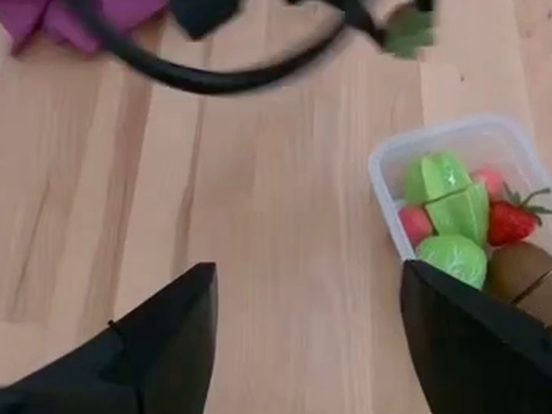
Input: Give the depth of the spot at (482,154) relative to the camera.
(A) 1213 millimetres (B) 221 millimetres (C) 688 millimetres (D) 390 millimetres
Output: D
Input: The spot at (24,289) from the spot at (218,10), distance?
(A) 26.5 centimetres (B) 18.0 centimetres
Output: A
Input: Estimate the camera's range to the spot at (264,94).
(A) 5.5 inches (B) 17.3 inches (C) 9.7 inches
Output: B
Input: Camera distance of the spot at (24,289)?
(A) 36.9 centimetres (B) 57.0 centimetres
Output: A
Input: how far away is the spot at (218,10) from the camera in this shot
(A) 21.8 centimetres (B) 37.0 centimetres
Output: A
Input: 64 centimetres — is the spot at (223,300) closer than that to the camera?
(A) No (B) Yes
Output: B
